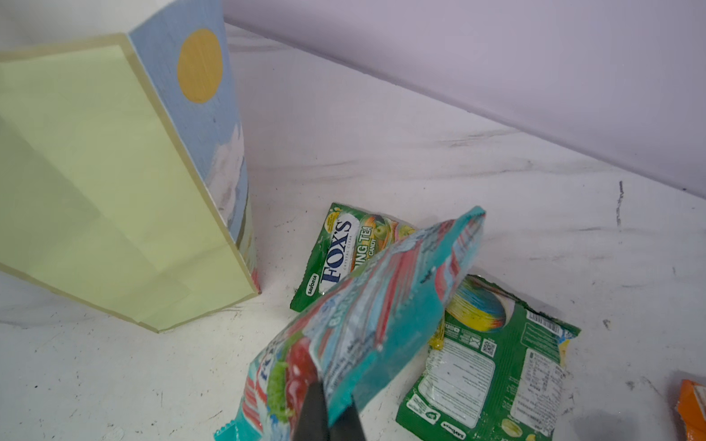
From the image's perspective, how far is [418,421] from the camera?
278mm

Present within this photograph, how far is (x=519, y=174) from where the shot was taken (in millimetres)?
435

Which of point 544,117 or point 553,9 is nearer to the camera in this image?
point 553,9

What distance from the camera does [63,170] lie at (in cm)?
12.0

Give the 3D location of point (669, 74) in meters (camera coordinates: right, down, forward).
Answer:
(0.357, -0.155, 0.381)

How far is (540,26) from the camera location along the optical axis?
38.9cm

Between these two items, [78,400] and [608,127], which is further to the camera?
[608,127]

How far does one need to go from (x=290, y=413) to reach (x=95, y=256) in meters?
0.152

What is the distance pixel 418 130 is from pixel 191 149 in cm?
36.5

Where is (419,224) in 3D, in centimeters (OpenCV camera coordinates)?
(8.0, 0.5, 38.7)

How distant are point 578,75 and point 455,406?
1.331 feet

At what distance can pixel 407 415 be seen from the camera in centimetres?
27.9

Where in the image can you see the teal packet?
(365, 308)

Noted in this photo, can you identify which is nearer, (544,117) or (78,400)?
(78,400)

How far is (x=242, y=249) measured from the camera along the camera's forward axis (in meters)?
0.241

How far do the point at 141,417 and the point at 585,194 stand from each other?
571mm

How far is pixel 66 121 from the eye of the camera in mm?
108

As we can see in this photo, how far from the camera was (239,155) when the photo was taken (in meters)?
0.202
